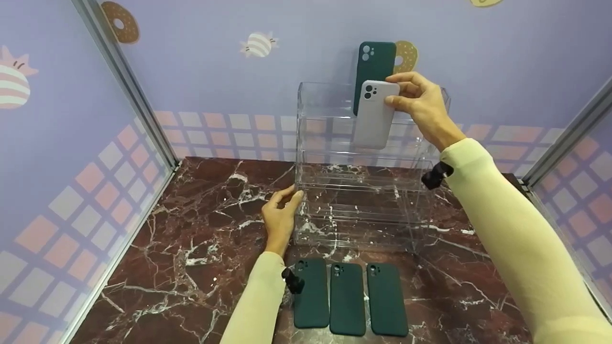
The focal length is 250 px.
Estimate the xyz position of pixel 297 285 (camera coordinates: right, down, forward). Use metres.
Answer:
(-0.022, 0.215, 0.496)

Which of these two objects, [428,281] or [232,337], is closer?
[232,337]

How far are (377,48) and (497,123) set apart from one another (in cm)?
45.2

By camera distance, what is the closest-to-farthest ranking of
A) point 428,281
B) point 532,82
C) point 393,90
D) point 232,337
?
point 232,337 < point 393,90 < point 428,281 < point 532,82

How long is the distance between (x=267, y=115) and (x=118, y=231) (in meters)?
0.528

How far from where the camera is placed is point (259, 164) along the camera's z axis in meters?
0.850

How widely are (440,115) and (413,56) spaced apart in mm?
243

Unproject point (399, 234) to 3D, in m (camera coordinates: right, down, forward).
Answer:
(0.242, 0.153, 0.667)

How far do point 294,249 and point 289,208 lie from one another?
0.143 m

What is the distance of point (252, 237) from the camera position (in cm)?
66.1

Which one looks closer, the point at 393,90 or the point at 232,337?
the point at 232,337

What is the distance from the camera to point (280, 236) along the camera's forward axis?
521 mm

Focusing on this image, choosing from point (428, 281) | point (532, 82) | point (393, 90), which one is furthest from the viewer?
point (532, 82)

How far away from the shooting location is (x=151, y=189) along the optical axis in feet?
2.660

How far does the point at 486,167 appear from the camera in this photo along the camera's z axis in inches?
15.06

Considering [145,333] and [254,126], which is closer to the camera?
[145,333]

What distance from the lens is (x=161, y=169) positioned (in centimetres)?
85.3

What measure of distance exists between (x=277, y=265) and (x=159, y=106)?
1.989 ft

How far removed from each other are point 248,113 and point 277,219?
0.368m

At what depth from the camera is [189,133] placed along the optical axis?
81.6 centimetres

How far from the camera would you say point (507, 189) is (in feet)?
1.179

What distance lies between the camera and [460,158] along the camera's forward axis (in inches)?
15.66

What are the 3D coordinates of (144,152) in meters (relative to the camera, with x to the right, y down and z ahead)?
(-0.503, -0.075, 0.769)
